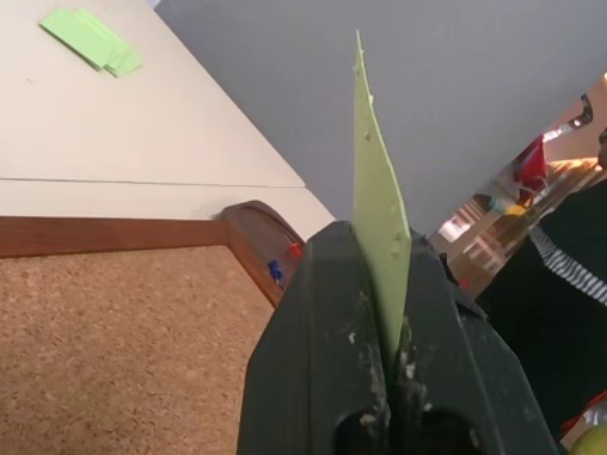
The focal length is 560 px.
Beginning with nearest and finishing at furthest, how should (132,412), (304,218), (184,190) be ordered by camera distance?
(132,412)
(184,190)
(304,218)

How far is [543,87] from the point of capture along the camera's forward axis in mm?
778

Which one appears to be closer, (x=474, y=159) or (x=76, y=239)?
(x=76, y=239)

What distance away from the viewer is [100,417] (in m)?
0.187

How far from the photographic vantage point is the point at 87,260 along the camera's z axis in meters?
0.238

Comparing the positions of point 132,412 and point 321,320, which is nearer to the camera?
point 321,320

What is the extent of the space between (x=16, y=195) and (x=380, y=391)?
0.790ft

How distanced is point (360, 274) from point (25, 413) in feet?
0.467

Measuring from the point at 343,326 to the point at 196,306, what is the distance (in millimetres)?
216

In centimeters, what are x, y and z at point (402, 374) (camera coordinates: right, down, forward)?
(1.1, 1.6, 6.2)

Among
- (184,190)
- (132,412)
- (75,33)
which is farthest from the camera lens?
(75,33)

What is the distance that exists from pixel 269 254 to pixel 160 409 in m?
0.179

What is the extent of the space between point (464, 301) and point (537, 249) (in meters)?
1.053

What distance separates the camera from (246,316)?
29.8cm

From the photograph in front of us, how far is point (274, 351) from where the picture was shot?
66mm

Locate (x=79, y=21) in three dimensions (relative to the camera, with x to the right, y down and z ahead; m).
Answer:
(-0.196, -0.180, 0.474)

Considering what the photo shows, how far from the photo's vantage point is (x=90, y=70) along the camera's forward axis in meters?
0.425

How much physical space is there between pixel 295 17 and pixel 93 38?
396 mm

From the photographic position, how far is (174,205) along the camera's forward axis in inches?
14.30

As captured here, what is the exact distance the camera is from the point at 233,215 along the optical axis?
0.383 meters

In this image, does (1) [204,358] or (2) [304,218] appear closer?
(1) [204,358]

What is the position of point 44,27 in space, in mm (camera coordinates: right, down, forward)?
(-201, -155, 420)

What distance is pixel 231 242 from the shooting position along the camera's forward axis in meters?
0.346
